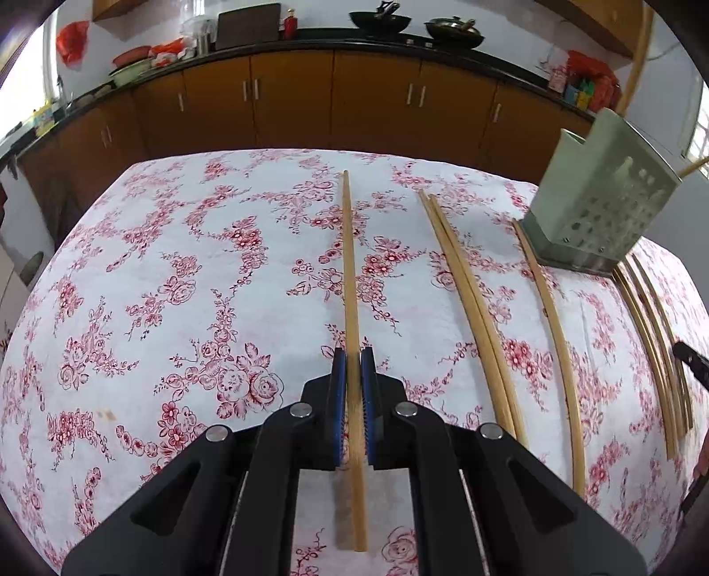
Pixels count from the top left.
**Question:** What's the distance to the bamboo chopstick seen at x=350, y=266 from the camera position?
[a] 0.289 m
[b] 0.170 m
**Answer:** b

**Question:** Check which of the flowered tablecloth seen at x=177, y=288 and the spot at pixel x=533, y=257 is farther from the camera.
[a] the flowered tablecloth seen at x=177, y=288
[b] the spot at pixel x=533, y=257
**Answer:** b

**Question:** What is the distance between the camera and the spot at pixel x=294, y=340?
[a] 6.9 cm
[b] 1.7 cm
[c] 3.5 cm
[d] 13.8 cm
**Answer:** d

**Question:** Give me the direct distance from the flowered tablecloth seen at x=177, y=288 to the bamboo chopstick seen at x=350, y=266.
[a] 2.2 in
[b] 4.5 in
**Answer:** b

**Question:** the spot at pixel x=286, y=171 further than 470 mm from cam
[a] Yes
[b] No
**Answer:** b

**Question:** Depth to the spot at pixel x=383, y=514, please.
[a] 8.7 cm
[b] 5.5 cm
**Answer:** a

